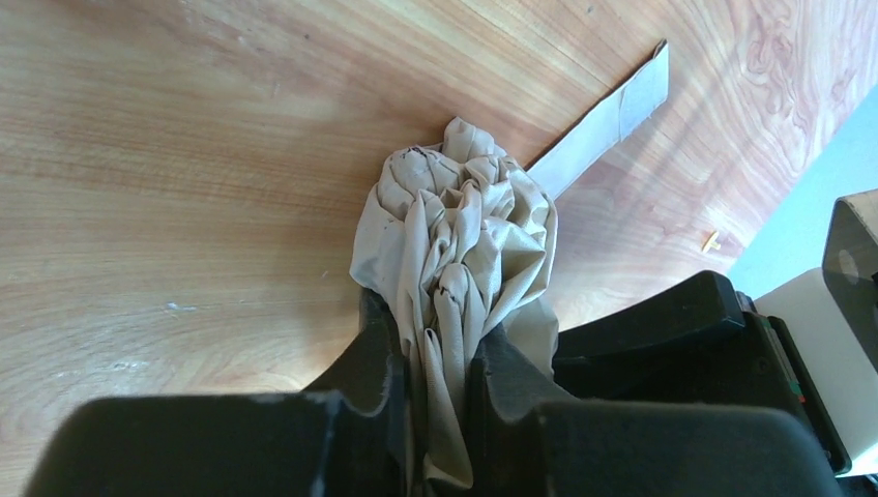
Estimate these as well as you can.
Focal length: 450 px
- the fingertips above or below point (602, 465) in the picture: Above
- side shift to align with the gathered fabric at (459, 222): Right 0.004 meters
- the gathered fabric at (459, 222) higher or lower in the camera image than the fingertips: Higher
